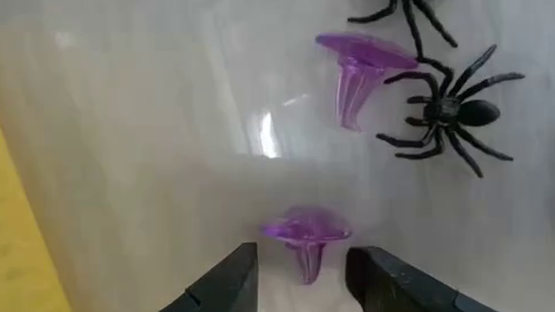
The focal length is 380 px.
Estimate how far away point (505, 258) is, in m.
0.096
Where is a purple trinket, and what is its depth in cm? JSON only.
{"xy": [306, 239], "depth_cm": 10.2}
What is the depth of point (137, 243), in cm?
11.6
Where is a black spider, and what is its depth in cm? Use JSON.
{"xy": [449, 110], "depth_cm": 9.0}
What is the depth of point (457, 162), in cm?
9.3
